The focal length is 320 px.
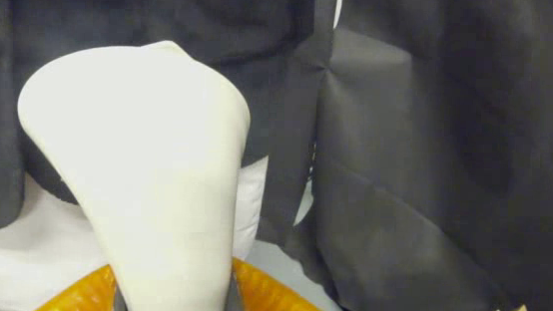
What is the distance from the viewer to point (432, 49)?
0.566 metres

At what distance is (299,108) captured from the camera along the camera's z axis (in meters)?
0.864

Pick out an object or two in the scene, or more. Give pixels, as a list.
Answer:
- white garment steamer (147,168)

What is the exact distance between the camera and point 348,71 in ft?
2.503

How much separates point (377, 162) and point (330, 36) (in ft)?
1.222

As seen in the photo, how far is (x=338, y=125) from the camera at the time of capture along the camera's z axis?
0.857 meters

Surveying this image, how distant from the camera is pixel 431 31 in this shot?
21.33 inches

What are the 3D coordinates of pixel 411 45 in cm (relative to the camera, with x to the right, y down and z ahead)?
(30.4, -24.9, 60.1)

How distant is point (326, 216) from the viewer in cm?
100.3

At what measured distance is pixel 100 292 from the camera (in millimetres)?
99

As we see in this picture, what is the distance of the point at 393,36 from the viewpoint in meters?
0.622

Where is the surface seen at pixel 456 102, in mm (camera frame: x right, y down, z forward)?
(384, -110, 578)
